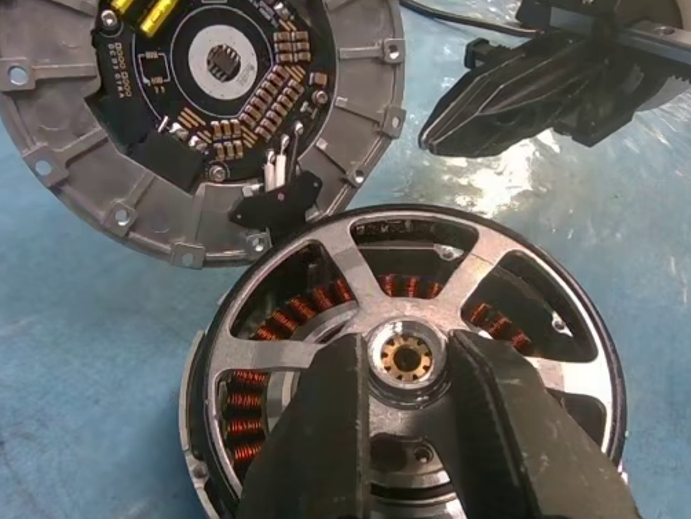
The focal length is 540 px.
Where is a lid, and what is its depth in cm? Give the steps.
Pixel: (167, 95)
Edges: (2, 118), (404, 118)
Size in pixels = 404 - 2 = 402 px
True size: about 9.3 cm
Distance from the camera = focal length * true size / size in pixels = 540 * 9.3 / 402 = 12.5 cm
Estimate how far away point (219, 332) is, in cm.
11.7
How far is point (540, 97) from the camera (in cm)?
18.3
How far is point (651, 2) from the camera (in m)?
0.184
